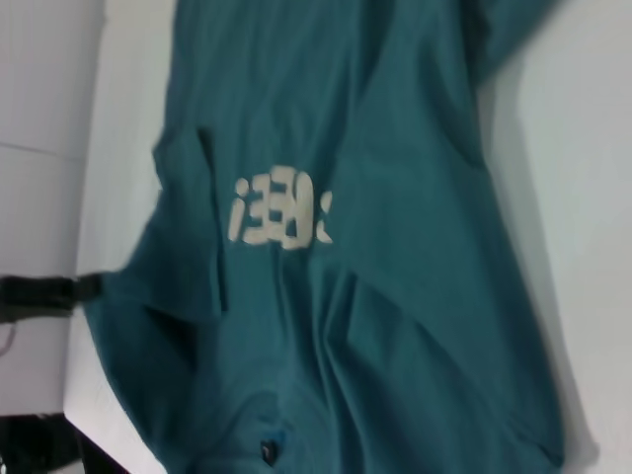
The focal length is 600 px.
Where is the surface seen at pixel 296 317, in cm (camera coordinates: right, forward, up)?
(-1.6, 38.7, -5.0)

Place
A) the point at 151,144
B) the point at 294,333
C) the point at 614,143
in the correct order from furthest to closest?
the point at 151,144
the point at 294,333
the point at 614,143

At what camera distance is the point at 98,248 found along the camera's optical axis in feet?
2.728

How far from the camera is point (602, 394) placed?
0.240 m

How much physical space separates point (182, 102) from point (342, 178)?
0.296m

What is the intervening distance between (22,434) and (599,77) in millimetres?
1862

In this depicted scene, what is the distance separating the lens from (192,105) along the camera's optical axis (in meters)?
0.584

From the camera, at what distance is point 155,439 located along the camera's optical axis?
493mm

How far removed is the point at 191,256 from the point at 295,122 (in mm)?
178

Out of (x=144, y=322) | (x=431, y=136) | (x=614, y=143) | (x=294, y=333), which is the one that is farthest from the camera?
(x=144, y=322)

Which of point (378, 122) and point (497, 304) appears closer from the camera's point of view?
point (497, 304)

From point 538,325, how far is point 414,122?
0.400ft

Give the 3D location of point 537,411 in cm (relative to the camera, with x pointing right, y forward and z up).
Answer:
(9.0, 25.2, -7.2)

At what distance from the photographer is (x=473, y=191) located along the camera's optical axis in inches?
11.39

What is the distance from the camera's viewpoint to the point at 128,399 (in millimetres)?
504

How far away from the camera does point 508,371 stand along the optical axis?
10.31 inches

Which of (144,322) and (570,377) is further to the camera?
(144,322)

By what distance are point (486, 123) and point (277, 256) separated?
18.3 cm

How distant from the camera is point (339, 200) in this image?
371mm

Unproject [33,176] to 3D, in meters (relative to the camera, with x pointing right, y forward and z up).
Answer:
(-0.441, 0.925, 0.097)

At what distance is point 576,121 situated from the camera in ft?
0.858

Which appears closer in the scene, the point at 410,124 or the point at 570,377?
the point at 570,377

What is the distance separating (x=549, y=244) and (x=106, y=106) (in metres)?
0.760
